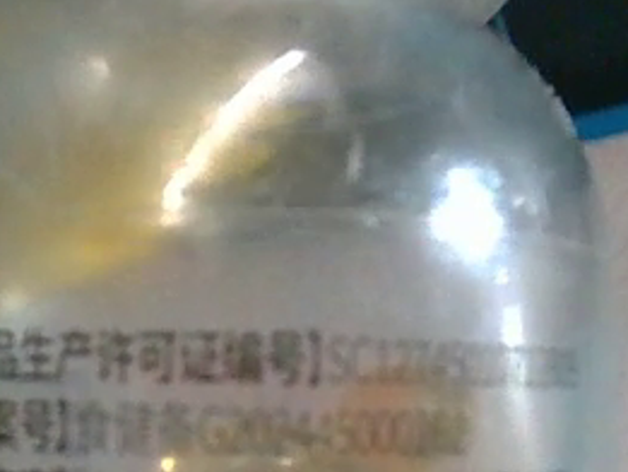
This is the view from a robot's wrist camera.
> What depth does the camera see the spot at [588, 56] at in centimetres? Just the number.
64.4
> How far does the camera sit from the spot at [25, 437] in centimetres? Just the number.
4.9
> depth from camera for the spot at [32, 345]
(Unit: centimetres) Just the number.
5.0
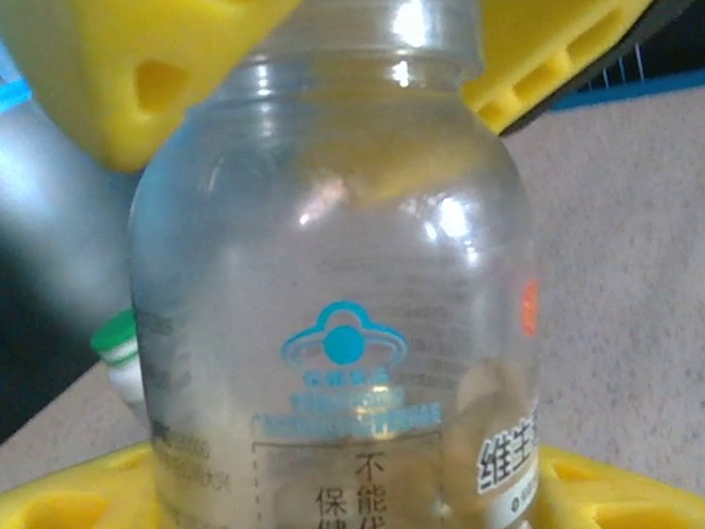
> What depth does the camera see the spot at [32, 267] at in centimetres? Just the number.
52.9
> How far does the camera sit from the spot at [520, 89] in centimetres? Just the number.
9.4
> depth from camera for the spot at [72, 251]
(Unit: centimetres) Just the number.
55.5
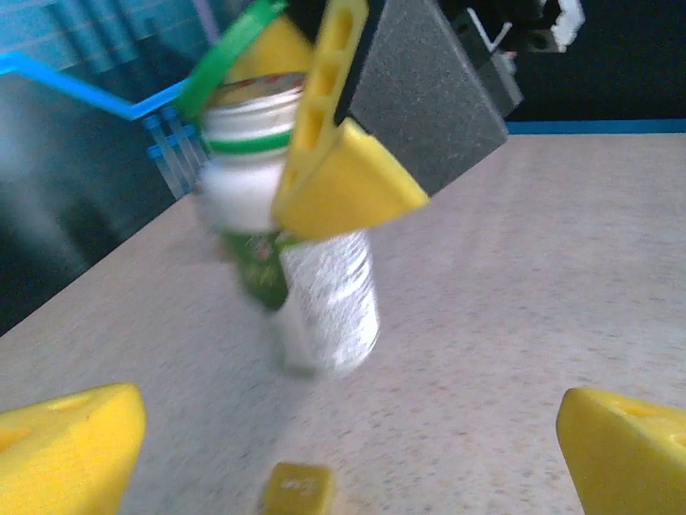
> What depth does the camera see the spot at [375, 459] at in centimetres? Just the number.
28.2
> How far does the camera sit from the spot at [17, 476] in centimetres? Just the number.
6.1
> depth from camera for the spot at [57, 115]
(Unit: centimetres) Just the number.
52.2
